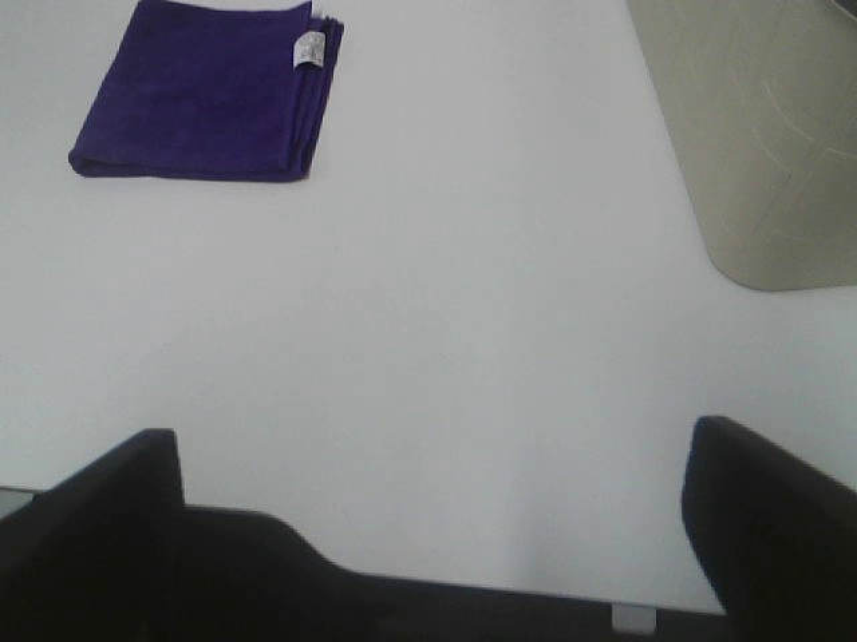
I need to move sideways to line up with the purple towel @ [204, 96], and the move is 6.0 inches left.
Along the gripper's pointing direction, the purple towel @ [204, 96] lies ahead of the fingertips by 16.0 inches.
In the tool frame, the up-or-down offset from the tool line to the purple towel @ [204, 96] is 1.4 inches up.
